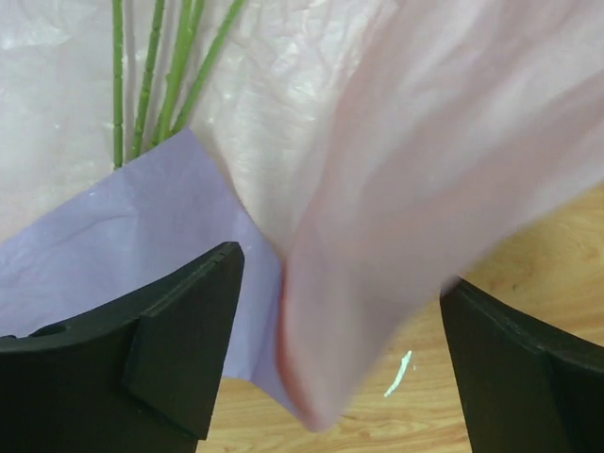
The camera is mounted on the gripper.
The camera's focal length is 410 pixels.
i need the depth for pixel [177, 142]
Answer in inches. 9.8 in.
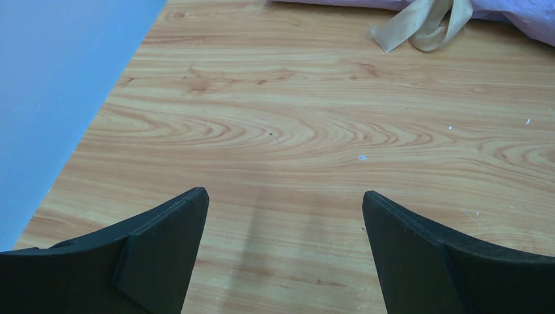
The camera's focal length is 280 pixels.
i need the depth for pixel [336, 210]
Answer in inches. 8.8 in.
